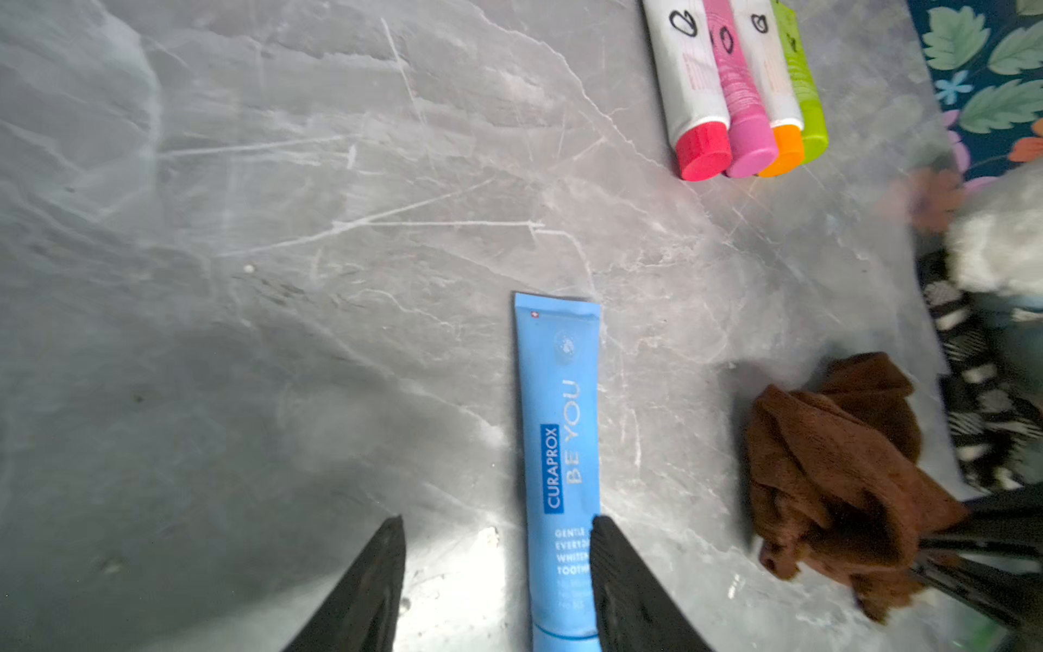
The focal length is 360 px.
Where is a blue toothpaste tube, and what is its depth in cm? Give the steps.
Location: (559, 327)
Endpoints: (525, 472), (598, 472)
Size in pixels = 598 - 525 = 73 px
Actual size ≈ 3.3 cm
Depth = focal length · actual size / size in pixels = 360 · 3.3 / 73 = 16.3 cm
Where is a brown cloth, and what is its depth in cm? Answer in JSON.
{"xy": [845, 501], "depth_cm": 17.4}
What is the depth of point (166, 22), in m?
0.14
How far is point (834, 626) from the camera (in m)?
0.22
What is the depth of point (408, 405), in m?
0.15
